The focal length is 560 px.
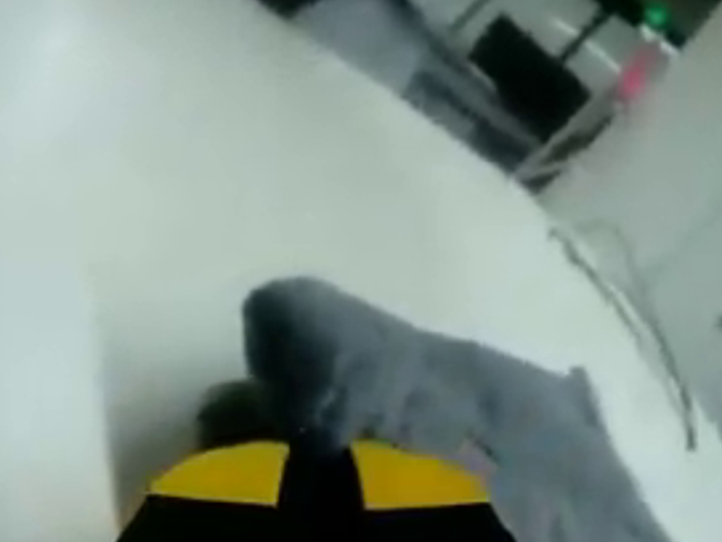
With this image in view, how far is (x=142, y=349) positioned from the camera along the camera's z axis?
0.161 meters

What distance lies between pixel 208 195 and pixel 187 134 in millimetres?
45

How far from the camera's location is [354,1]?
2335mm

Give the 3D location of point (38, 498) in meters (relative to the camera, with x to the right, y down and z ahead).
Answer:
(-0.071, 0.055, 0.107)

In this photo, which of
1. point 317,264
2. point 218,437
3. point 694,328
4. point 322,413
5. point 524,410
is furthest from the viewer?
point 694,328

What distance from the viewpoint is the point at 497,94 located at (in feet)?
8.503

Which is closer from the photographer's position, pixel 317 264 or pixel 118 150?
pixel 118 150

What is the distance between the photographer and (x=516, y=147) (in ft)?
9.093

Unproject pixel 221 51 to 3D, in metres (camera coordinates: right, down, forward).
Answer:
(-0.100, -0.158, 0.379)

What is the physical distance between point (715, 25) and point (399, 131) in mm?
2753

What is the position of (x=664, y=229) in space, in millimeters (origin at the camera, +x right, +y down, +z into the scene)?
(1473, -149, 2450)

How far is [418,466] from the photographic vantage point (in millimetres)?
105

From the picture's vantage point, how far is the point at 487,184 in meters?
0.751

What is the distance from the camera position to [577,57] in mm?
3571

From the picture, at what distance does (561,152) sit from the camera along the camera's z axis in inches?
109.36

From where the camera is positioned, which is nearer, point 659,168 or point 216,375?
point 216,375

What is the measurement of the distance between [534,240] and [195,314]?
60.9 cm

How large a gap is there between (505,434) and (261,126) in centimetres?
24.1

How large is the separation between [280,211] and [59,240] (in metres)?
0.134

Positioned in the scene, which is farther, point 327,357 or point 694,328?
point 694,328

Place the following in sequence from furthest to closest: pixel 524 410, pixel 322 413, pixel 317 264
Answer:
pixel 317 264, pixel 524 410, pixel 322 413

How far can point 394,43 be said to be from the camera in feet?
7.317

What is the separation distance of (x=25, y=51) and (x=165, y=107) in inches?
3.16
